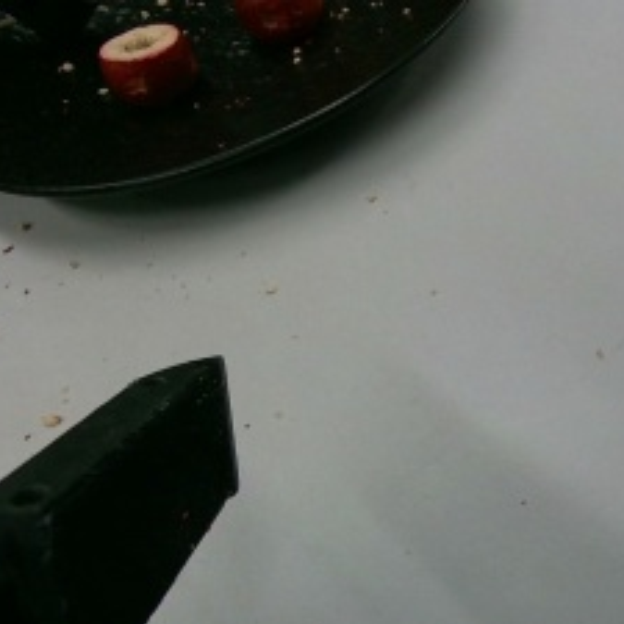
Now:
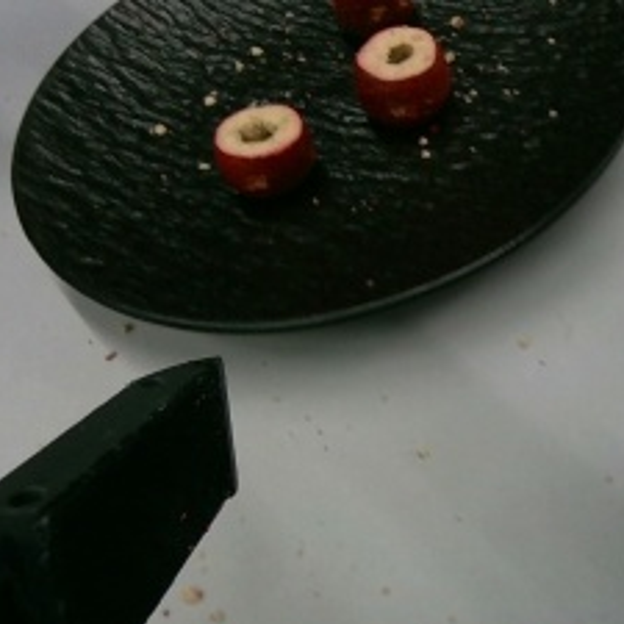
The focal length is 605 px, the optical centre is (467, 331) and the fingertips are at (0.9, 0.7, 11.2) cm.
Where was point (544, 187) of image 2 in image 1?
[392, 52]
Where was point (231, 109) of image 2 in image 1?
[118, 31]
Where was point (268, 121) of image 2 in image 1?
[150, 36]
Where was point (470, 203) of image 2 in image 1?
[325, 86]
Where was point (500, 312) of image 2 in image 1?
[356, 177]
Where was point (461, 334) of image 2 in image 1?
[318, 198]
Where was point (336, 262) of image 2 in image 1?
[202, 141]
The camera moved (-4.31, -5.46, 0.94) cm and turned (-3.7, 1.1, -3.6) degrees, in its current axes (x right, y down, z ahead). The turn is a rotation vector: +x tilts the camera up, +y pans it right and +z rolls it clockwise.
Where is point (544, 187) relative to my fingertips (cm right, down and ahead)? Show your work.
In image 1: (392, 52)
Lens distortion: small
Corrected for the turn = (392, 52) rotated by (3.7, -1.1, 3.6) degrees = (397, -2)
Parallax in y = -2 - 187 = -189 px
Pixels from centre = -2 - 331 = -333 px
Depth = (focal length × move down - pixels from centre × move ahead) / parallax = (605 × (-5.46) - (-333) × 0.94) / (-189) = (-3303.3 - (-313.02)) / (-189) = -2990.28 / (-189) = 15.8 cm
Right of the camera = (x - centre x) × depth / focal length = (544 - 467) × 15.8 / 605 = 2.0 cm
Down from the camera = (y - centre y) × depth / focal length = (187 - 331) × 15.8 / 605 = -3.8 cm
From the fingertips = (right, down, depth) - fingertips = (2.0, -3.8, 15.8) - (0.9, 0.7, 11.2) = (1.1, -4.5, 4.6) cm
Between the fingers? no
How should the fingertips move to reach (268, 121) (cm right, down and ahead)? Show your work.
In image 1: (150, 36)
Lens distortion: small
Corrected for the turn = (150, 36) rotated by (3.7, -1.1, 3.6) degrees = (145, -38)
Parallax in y = -38 - 121 = -159 px
Pixels from centre = -38 - 331 = -369 px
Depth = (focal length × move down - pixels from centre × move ahead) / parallax = (605 × (-5.46) - (-369) × 0.94) / (-159) = (-3303.3 - (-346.86)) / (-159) = -2956.44 / (-159) = 18.6 cm
Right of the camera = (x - centre x) × depth / focal length = (268 - 467) × 18.6 / 605 = -6.1 cm
Down from the camera = (y - centre y) × depth / focal length = (121 - 331) × 18.6 / 605 = -6.5 cm
From the fingertips = (right, down, depth) - fingertips = (-6.1, -6.5, 18.6) - (0.9, 0.7, 11.2) = (-7.0, -7.2, 7.4) cm
Between the fingers? no
